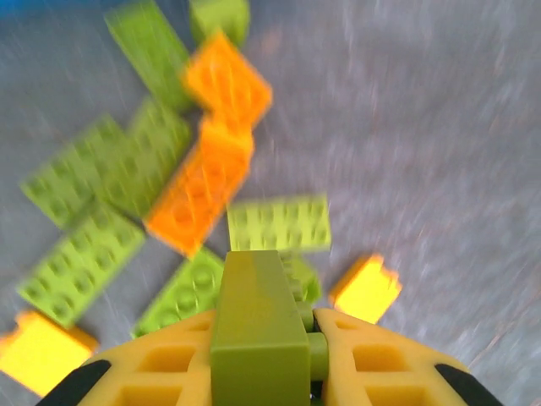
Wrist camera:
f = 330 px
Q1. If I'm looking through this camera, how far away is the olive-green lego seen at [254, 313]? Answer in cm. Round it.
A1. 8cm.

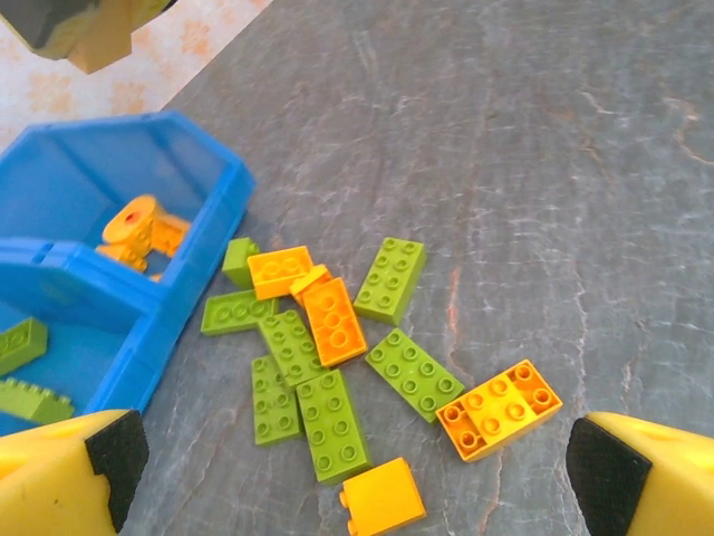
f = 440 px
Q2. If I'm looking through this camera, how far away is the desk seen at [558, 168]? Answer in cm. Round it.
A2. 36cm.

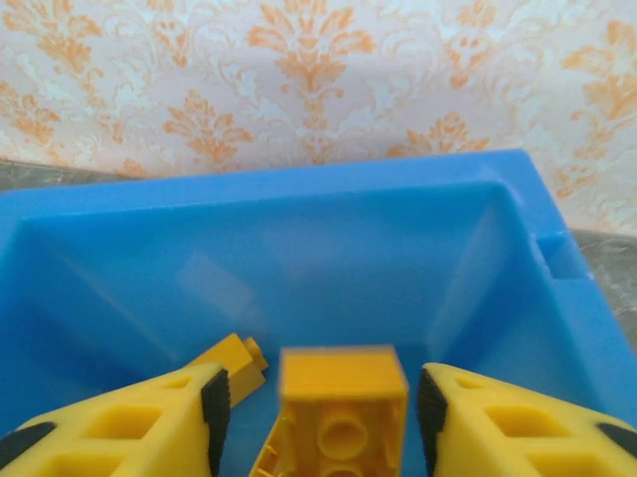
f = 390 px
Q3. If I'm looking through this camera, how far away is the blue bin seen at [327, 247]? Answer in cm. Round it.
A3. 12cm.

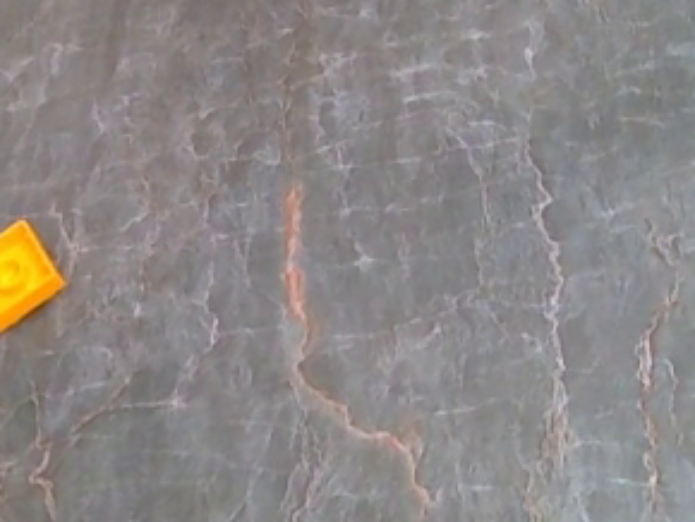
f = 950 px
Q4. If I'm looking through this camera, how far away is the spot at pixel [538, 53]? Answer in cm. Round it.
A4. 35cm.

